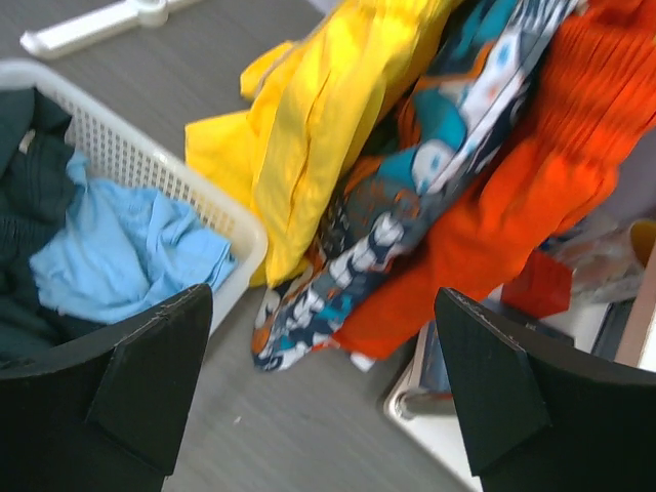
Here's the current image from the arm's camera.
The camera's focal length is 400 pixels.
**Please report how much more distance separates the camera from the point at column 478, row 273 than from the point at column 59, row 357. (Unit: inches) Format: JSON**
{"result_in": 5.5}

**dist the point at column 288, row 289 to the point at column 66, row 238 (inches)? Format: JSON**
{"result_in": 9.5}

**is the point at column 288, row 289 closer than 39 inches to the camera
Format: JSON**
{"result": true}

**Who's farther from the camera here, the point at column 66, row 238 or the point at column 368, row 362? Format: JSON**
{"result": "point at column 368, row 362"}

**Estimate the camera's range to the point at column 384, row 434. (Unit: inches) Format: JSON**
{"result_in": 19.5}

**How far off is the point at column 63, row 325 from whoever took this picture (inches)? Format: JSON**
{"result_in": 16.1}

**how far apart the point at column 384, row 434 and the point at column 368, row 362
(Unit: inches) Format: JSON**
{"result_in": 3.7}

